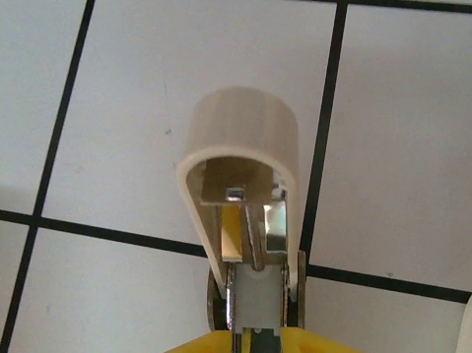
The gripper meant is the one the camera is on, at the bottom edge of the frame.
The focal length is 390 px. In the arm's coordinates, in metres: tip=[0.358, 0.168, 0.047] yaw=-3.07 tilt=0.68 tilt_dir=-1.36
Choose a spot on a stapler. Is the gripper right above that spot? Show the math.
Stapler: at (239, 154)
Where the gripper would land: (262, 342)
Gap right in the picture ≈ 0.003 m
Gap up in the picture ≈ 0.037 m
Picture right, in the arm's axes = (cos(yaw), sin(yaw)) = (cos(-3.07), sin(-3.07)) = (-0.997, -0.072)
Picture up, in the arm's axes = (-sin(yaw), cos(yaw)) = (0.072, -0.997)
Move = gap right × picture right + gap up × picture up = 0.003 × (-0.997, -0.072) + 0.037 × (0.072, -0.997) = (0.000, -0.037) m
Target = tip + move = (0.358, 0.168) + (0.000, -0.037) = (0.358, 0.131) m
Distance to move = √(0.000² + (-0.037)²) = 0.037 m
Lined up (within 0.02 m)? 0.037 ≥ 0.02, so no
